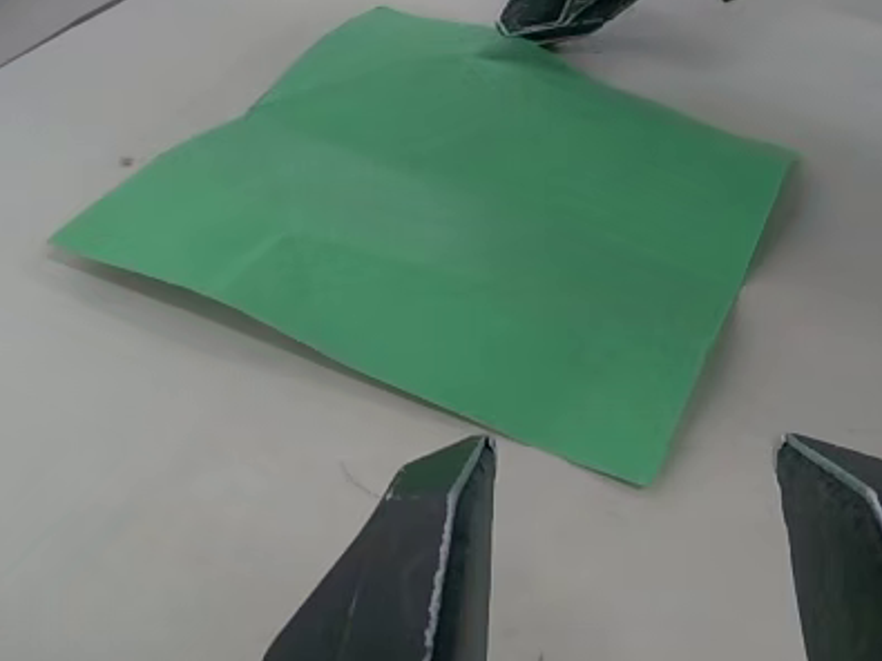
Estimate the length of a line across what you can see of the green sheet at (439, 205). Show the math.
Actual size ≈ 13.9 cm
Edge pixels: (237, 121), (720, 324)
Apparent size = √((720 − 237)² + (324 − 121)²) = 524 px
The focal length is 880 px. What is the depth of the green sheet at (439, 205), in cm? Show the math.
Depth = focal length × actual size ÷ apparent size = 880 × 13.9 ÷ 524 = 23.3 cm
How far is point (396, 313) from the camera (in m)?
0.196
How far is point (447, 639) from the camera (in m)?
0.063
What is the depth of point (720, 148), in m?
0.256
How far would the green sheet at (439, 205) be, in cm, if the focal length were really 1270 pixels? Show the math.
Depth = focal length × actual size ÷ apparent size = 1270 × 13.9 ÷ 524 = 33.7 cm
